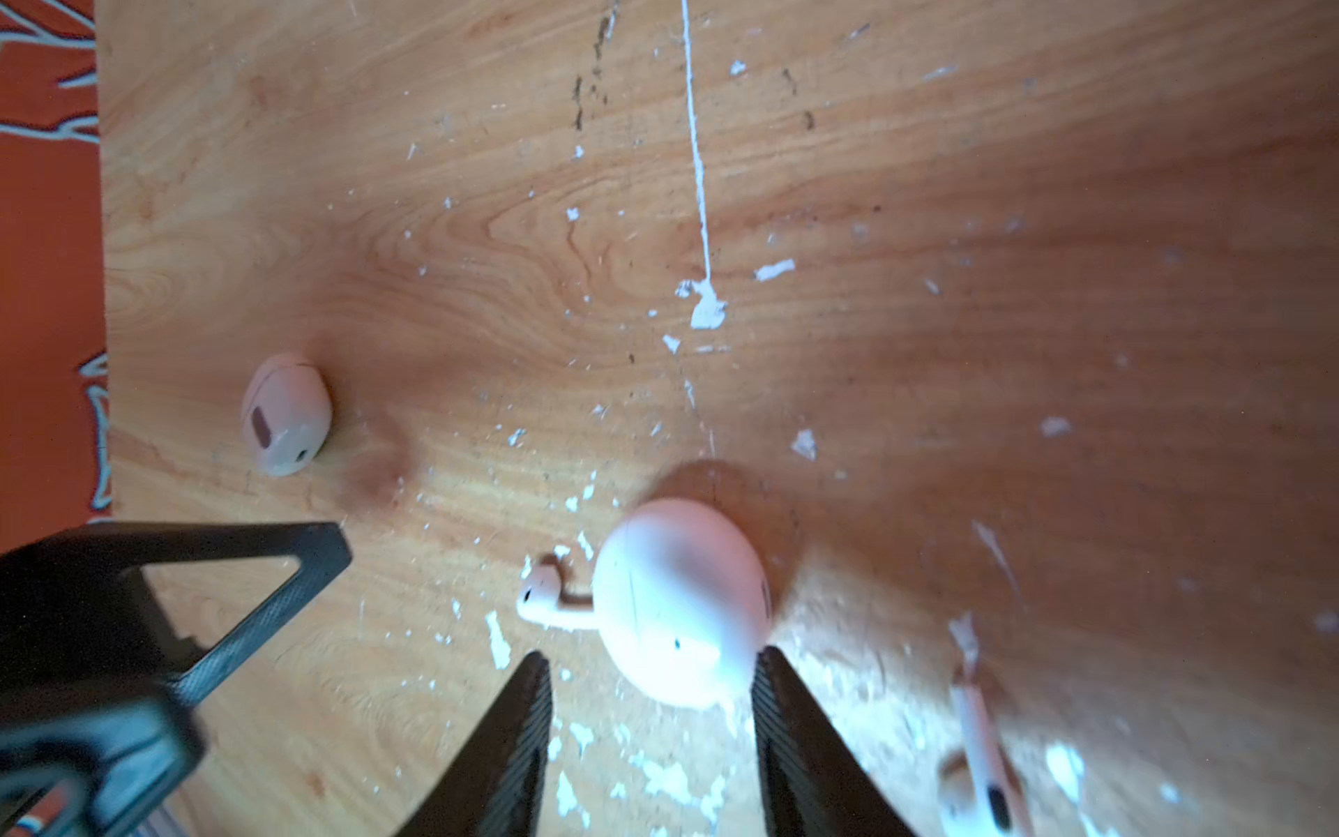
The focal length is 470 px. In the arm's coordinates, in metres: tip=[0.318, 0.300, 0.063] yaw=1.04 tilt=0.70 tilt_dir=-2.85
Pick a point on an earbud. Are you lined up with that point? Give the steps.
Earbud: pixel (541, 605)
Where the gripper would land if it went straight down: (694, 628)
Gap right in the image ~ -0.061 m
Gap up in the image ~ -0.013 m, ignoring height (the point only appears above the landing spot because of the viewpoint)
Image right, in the arm's axes = (cos(yaw), sin(yaw)) = (cos(1.04), sin(1.04)) = (0.506, 0.862)
Image up, in the arm's axes = (-sin(yaw), cos(yaw)) = (-0.862, 0.506)
Move = gap right * image right + gap up * image up = -0.061 * (0.506, 0.862) + (-0.013) * (-0.862, 0.506) = (-0.020, -0.059) m
Target = tip + move = (0.318, 0.300) + (-0.020, -0.059) = (0.298, 0.241) m
Distance to move = sqrt((-0.020)**2 + (-0.059)**2) = 0.062 m
Lined up (within 0.02 m)? 0.062 >= 0.02, so no
